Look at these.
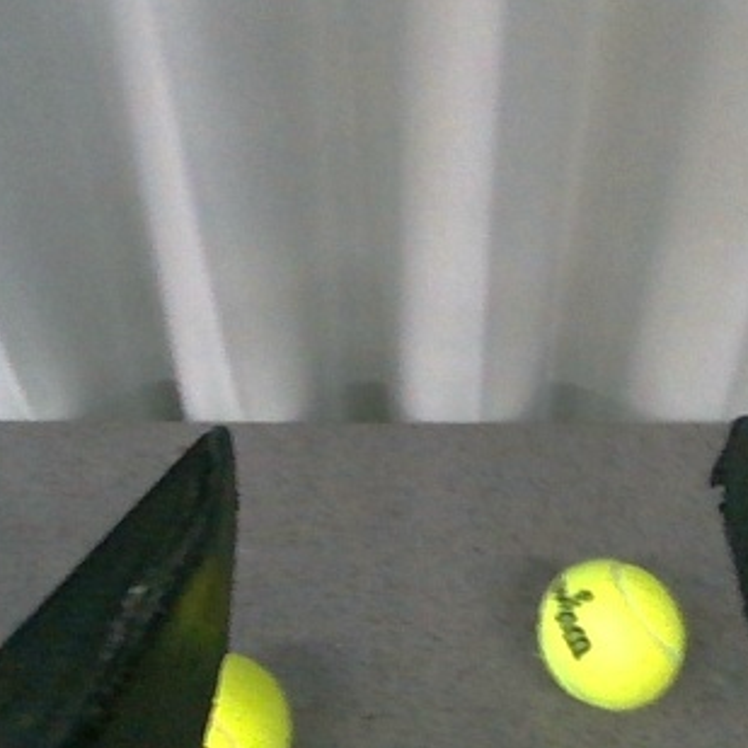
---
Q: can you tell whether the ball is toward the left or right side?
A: right
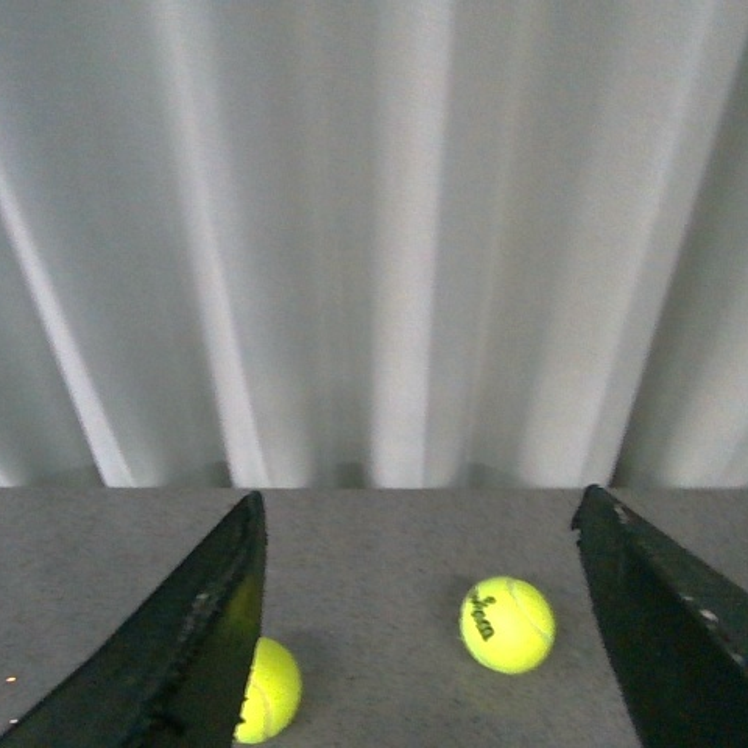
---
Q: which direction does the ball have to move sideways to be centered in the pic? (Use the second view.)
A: left
